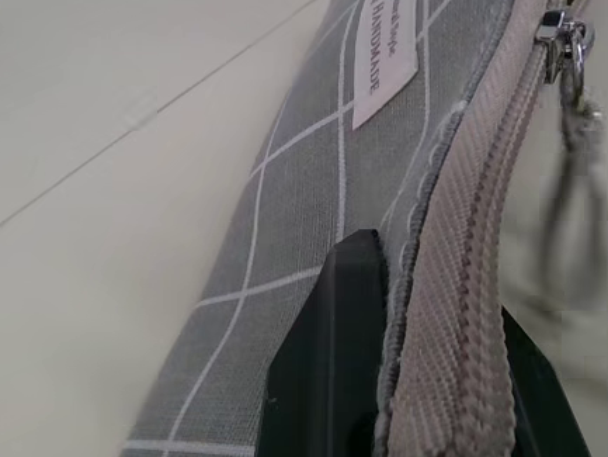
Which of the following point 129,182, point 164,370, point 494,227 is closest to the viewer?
point 494,227

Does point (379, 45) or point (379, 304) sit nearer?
point (379, 304)

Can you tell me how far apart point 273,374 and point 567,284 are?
0.083m

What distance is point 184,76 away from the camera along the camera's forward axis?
274 millimetres

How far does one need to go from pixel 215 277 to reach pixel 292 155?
4.2 centimetres

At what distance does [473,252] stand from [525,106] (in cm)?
2.7

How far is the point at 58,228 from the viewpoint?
0.727 ft

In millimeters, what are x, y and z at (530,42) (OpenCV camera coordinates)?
(36, -30, 86)

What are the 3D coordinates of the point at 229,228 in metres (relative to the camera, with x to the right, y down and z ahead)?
(-0.023, 0.000, 0.178)

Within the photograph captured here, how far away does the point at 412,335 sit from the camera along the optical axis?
0.063 meters

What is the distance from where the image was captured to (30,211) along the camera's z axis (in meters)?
0.238

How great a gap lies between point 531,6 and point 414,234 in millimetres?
51

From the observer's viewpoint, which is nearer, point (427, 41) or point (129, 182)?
point (427, 41)

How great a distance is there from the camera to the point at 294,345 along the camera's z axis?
0.070 m

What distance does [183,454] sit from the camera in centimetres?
11.9

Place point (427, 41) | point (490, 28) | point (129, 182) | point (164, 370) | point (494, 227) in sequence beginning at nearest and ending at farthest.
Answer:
point (494, 227) < point (490, 28) < point (427, 41) < point (164, 370) < point (129, 182)

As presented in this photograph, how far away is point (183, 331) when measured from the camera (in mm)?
156

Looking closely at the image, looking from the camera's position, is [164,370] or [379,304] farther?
[164,370]

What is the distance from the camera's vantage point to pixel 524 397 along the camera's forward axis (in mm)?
62

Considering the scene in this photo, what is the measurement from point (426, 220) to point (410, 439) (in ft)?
0.084

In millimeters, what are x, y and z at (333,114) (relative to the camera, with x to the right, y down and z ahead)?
(8, -29, 140)

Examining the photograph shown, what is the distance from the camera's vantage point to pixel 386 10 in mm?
139
